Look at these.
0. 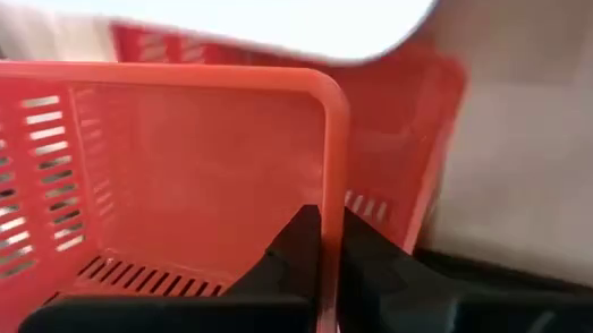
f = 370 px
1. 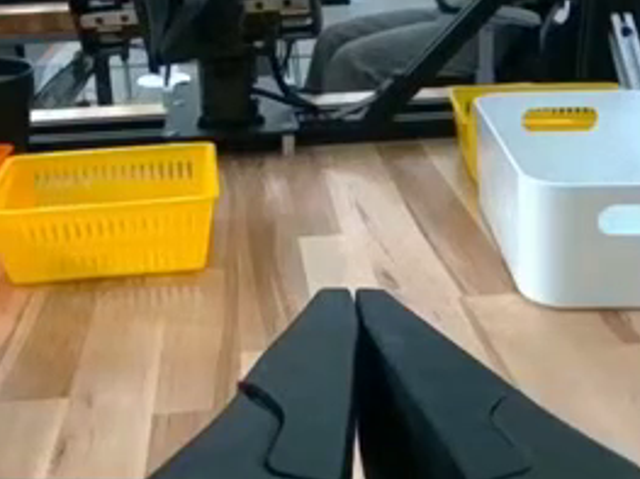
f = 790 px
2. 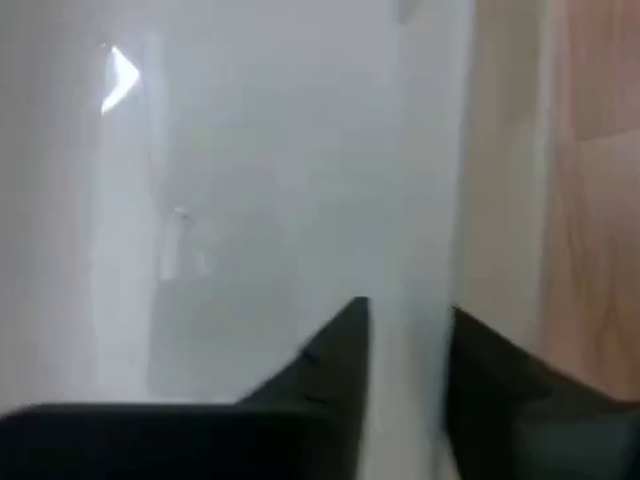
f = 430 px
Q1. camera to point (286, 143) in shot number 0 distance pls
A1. Point (286, 143) in shot number 0 appears at a camera distance of 16.2 cm.

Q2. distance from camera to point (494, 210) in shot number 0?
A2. The depth at point (494, 210) in shot number 0 is 21.5 cm.

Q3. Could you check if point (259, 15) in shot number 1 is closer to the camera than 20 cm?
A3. no

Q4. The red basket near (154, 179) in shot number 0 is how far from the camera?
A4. The range from the camera to the red basket near (154, 179) in shot number 0 is 18.7 cm.

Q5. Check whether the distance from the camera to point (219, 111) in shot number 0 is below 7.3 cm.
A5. no

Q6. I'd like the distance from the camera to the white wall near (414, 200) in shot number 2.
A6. The distance from the camera to the white wall near (414, 200) in shot number 2 is 14.9 cm.

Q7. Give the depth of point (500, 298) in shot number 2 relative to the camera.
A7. Point (500, 298) in shot number 2 sits 14.1 cm from the camera.

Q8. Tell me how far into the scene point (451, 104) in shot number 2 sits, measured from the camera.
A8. Point (451, 104) in shot number 2 has a depth from the camera of 15.0 cm.

